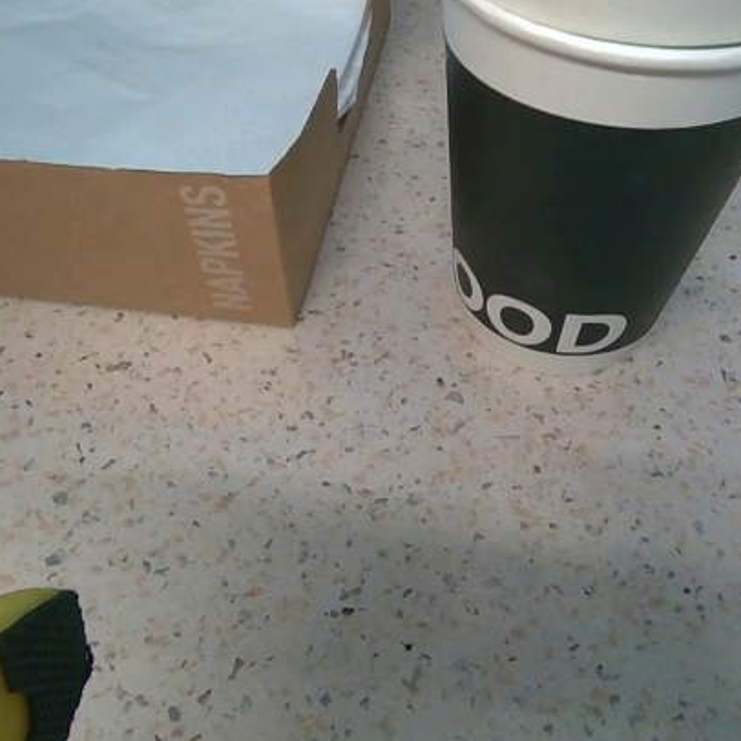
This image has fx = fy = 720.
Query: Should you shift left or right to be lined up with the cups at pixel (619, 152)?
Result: Pretty sure it's right.
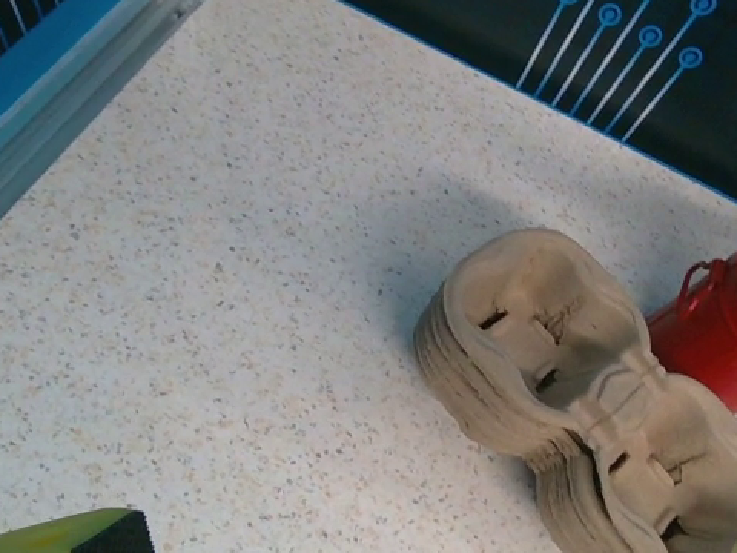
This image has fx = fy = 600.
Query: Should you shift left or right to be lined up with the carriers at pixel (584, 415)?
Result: Pretty sure it's right.
